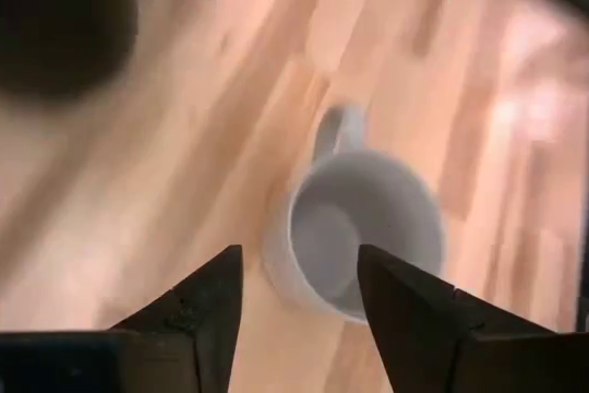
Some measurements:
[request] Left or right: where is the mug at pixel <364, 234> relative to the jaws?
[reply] Right
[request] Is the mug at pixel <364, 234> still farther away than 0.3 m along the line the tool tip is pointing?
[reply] No
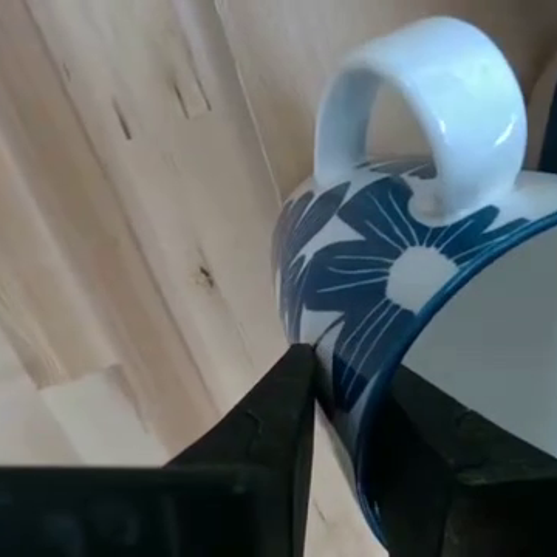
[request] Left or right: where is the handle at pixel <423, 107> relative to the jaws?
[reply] Right
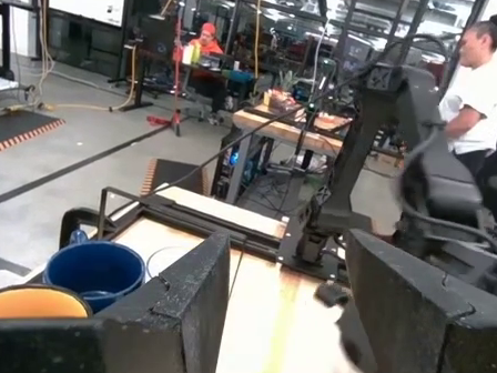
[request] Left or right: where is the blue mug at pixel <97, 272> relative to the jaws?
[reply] Left
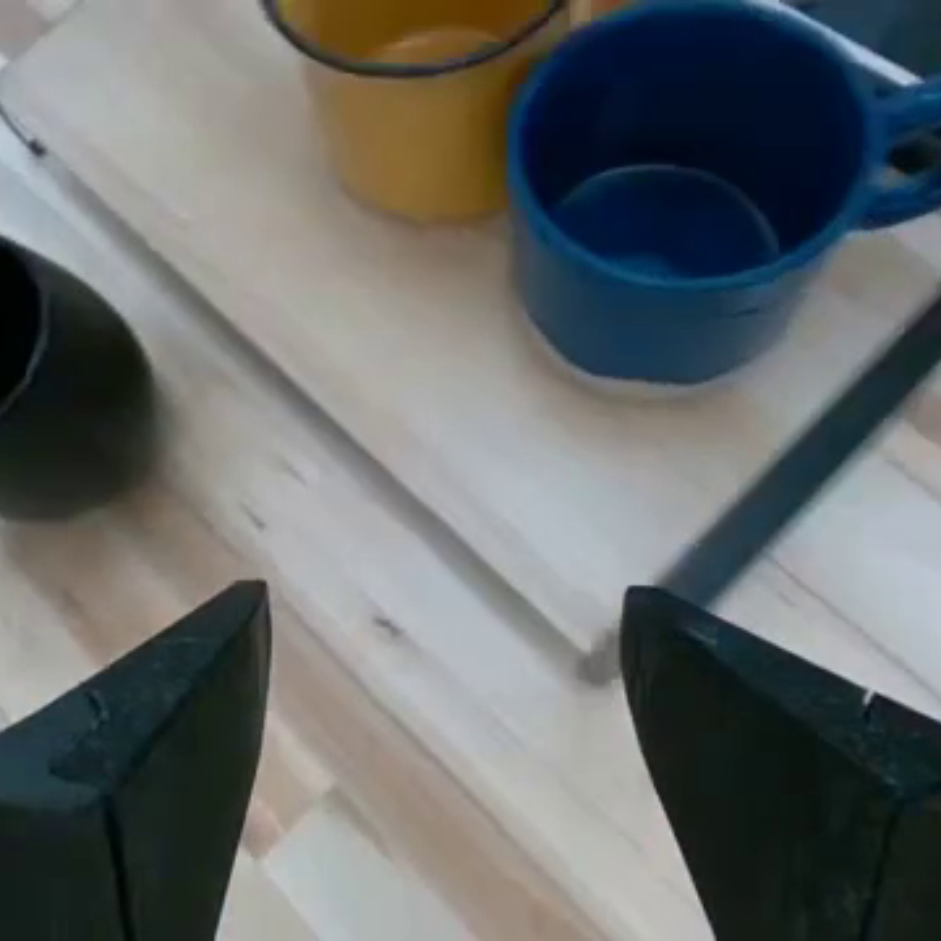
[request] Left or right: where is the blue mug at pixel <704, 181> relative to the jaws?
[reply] Right
